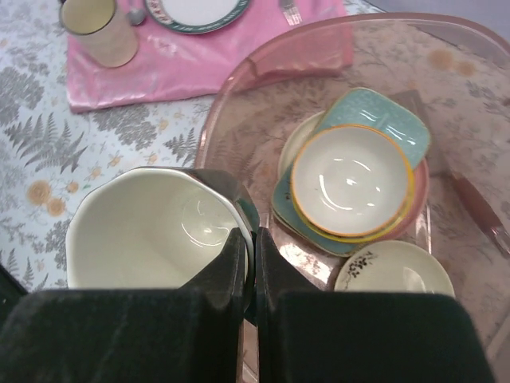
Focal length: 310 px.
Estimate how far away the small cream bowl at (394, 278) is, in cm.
39.1
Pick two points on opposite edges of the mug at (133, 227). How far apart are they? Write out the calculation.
True span: about 7.6 cm
Opposite edges: (68, 227), (246, 227)
Span in the image = 246 - 68 = 178 px
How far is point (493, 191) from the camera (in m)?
0.438
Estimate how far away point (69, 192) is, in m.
0.490
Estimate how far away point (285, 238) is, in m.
0.447
